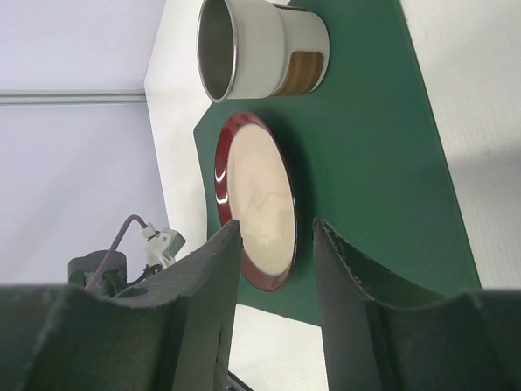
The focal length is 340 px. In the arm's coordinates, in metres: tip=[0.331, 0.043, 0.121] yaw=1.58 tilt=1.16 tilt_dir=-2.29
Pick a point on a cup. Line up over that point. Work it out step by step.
Cup: at (260, 49)
Where the gripper would land: (435, 194)
Offset right in the picture: about -0.093 m
Offset up in the picture: about 0.089 m
Picture right, in the arm's axes = (cos(yaw), sin(yaw)) = (cos(1.58), sin(1.58)) = (-0.009, 1.000)
Picture up, in the arm's axes = (-sin(yaw), cos(yaw)) = (-1.000, -0.009)
Move = offset right * picture right + offset up * picture up = -0.093 * (-0.009, 1.000) + 0.089 * (-1.000, -0.009) = (-0.088, -0.094) m
Target = tip + move = (0.331, 0.043) + (-0.088, -0.094) = (0.243, -0.051) m
Length of the move = sqrt((-0.088)^2 + (-0.094)^2) = 0.129 m
Already lined up (within 0.02 m)? 0.129 >= 0.02, so no
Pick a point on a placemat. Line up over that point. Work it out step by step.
Placemat: at (360, 143)
Where the gripper would land: (435, 194)
Offset right in the picture: about -0.065 m
Offset up in the picture: about 0.025 m
Picture right, in the arm's axes = (cos(yaw), sin(yaw)) = (cos(1.58), sin(1.58)) = (-0.009, 1.000)
Picture up, in the arm's axes = (-sin(yaw), cos(yaw)) = (-1.000, -0.009)
Move = offset right * picture right + offset up * picture up = -0.065 * (-0.009, 1.000) + 0.025 * (-1.000, -0.009) = (-0.024, -0.065) m
Target = tip + move = (0.331, 0.043) + (-0.024, -0.065) = (0.307, -0.022) m
Length of the move = sqrt((-0.024)^2 + (-0.065)^2) = 0.069 m
Already lined up (within 0.02 m)? 0.069 >= 0.02, so no
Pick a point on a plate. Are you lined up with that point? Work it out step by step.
Plate: at (251, 178)
Where the gripper would land: (435, 194)
Offset right in the picture: about -0.231 m
Offset up in the picture: about -0.030 m, after correcting for the viewing angle (in raw pixels, the point is above the landing spot)
Picture right, in the arm's axes = (cos(yaw), sin(yaw)) = (cos(1.58), sin(1.58)) = (-0.009, 1.000)
Picture up, in the arm's axes = (-sin(yaw), cos(yaw)) = (-1.000, -0.009)
Move = offset right * picture right + offset up * picture up = -0.231 * (-0.009, 1.000) + (-0.030) * (-1.000, -0.009) = (0.032, -0.231) m
Target = tip + move = (0.331, 0.043) + (0.032, -0.231) = (0.363, -0.188) m
Length of the move = sqrt(0.032^2 + (-0.231)^2) = 0.233 m
Lined up (within 0.02 m)? 0.233 >= 0.02, so no
